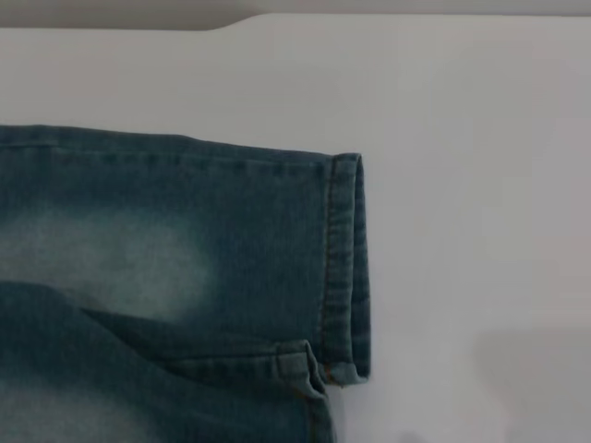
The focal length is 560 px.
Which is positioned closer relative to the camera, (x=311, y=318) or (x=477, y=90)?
(x=311, y=318)

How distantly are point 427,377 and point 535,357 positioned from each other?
2.39 inches

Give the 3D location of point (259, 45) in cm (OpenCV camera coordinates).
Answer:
(-3.5, -14.7, 46.6)

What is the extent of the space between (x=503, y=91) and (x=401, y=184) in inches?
4.55

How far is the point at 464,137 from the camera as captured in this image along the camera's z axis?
39.7cm

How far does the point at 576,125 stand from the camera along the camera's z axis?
0.40 m

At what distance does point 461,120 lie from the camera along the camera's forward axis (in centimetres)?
40.6

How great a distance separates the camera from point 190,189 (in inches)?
15.12

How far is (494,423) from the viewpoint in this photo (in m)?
0.29

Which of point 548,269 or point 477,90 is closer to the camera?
point 548,269

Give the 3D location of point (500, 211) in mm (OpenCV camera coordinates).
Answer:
(128, -7, 362)

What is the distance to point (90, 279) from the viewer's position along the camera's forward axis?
1.156 feet

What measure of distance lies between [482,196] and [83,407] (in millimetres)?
273

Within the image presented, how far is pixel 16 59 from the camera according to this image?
478 mm

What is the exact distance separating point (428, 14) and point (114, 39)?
0.876ft

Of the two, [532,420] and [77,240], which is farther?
[77,240]

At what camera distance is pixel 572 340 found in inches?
12.39

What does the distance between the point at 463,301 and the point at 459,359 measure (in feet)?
0.12

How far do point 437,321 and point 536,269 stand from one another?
0.07 metres

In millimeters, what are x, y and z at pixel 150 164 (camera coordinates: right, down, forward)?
(-107, -41, 397)

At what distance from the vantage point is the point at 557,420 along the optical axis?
0.29 metres
